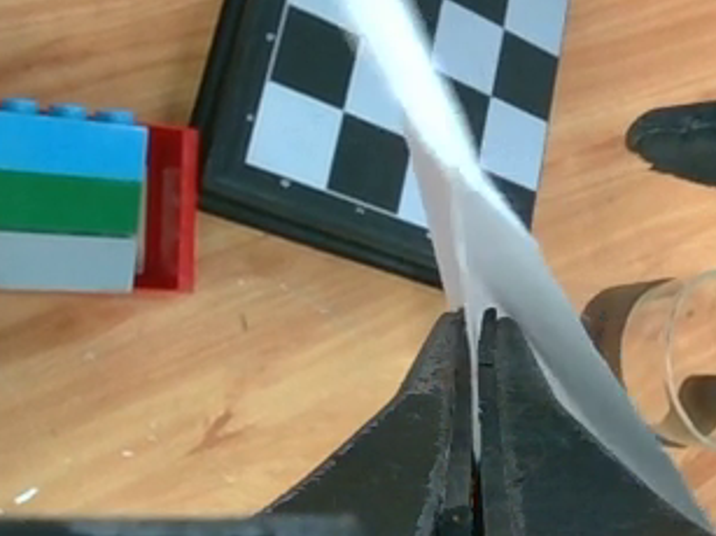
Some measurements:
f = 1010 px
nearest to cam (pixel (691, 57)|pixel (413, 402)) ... pixel (413, 402)
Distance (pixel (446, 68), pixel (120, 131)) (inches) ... 6.4
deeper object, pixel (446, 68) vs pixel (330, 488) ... pixel (446, 68)
